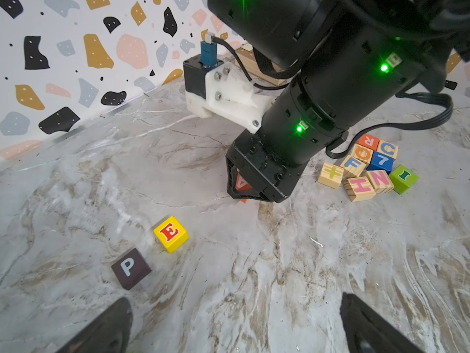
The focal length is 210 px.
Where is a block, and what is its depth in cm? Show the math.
Pixel: (172, 235)
Endpoints: (162, 222), (180, 245)
Apparent size = sqrt((180 - 162)^2 + (245 - 222)^2) = 29 px
Real size ≈ 3.3 cm
Depth = focal length * real size / apparent size = 210 * 3.3 / 29 = 23.9 cm
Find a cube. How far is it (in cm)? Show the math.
Pixel: (357, 186)
Endpoints: (357, 177), (361, 200)
Apparent size = sqrt((361 - 357)^2 + (200 - 177)^2) = 23 px
Real size ≈ 3.2 cm
Depth = focal length * real size / apparent size = 210 * 3.2 / 23 = 29.2 cm
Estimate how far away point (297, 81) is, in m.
0.152
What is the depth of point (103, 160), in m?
0.326
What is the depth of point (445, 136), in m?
0.378
